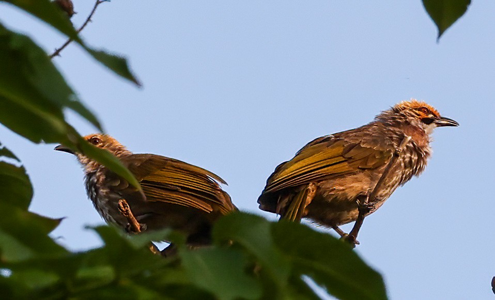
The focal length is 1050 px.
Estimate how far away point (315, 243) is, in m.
0.323
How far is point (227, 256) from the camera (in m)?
0.321
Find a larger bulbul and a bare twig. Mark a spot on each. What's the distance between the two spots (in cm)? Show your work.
Larger bulbul: at (354, 168), depth ≈ 75.3 cm
Bare twig: at (375, 191), depth ≈ 65.0 cm
Offset across the image ≈ 1.3 cm
Depth offset = 75.3 - 65.0 = 10.3 cm
Straight-line distance = √(offset across the image² + depth offset²) = √(1.3² + 10.3²) = 10.4 cm
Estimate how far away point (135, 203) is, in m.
0.703
